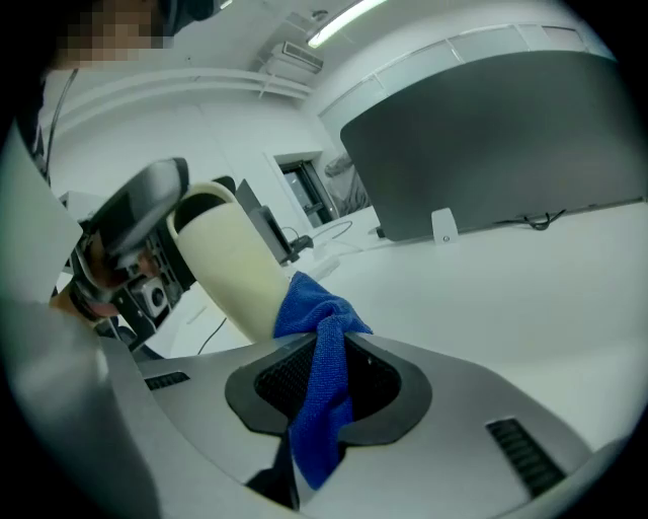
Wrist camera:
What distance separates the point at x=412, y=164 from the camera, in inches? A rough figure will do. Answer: 8 in, roughly.
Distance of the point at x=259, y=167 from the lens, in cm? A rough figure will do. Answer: The point at x=259, y=167 sits about 155 cm away.
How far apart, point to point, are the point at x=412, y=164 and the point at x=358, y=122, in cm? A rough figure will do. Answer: ~11 cm
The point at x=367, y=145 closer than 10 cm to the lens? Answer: No.
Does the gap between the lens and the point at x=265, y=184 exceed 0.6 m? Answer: Yes.
